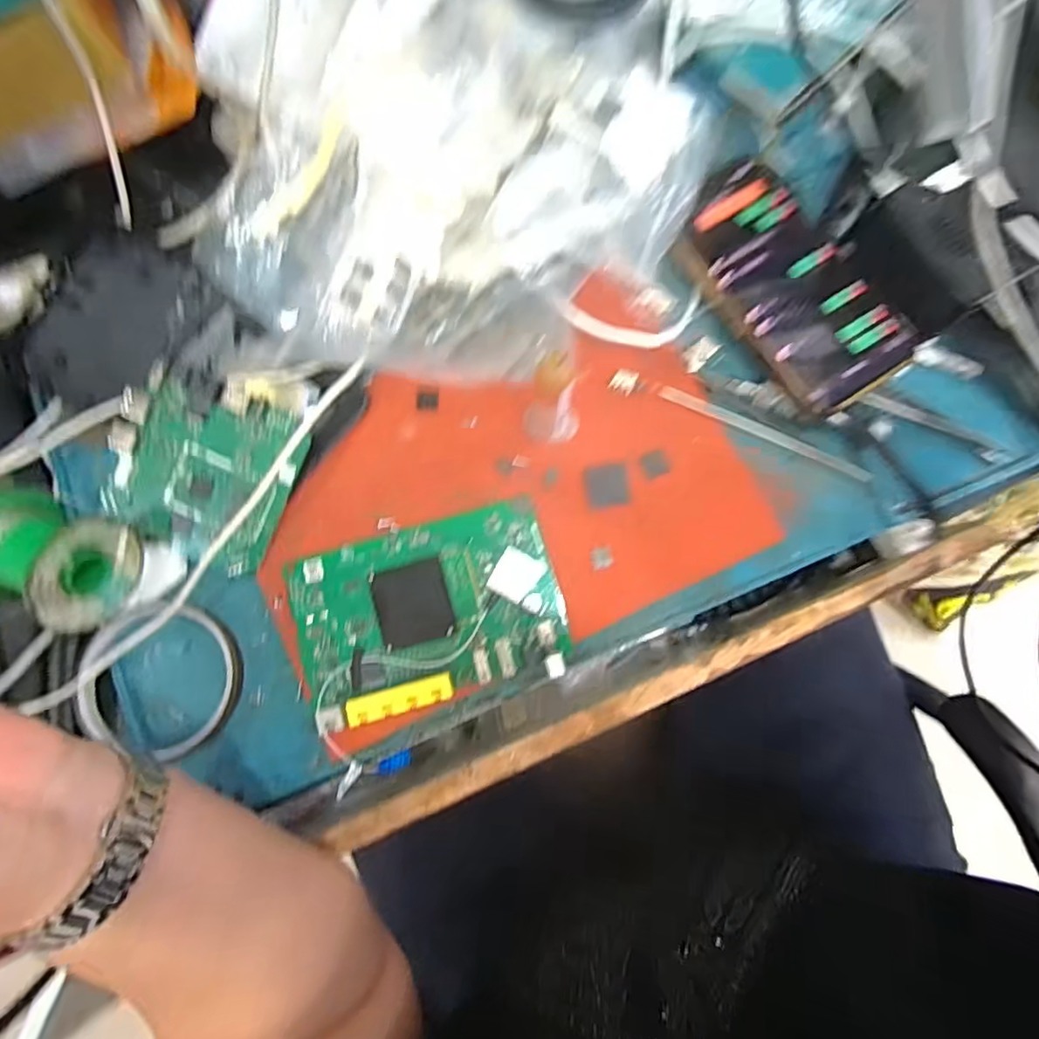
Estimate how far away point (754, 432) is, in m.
0.35
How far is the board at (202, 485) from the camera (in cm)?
34.0
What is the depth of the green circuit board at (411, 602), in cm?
33.5
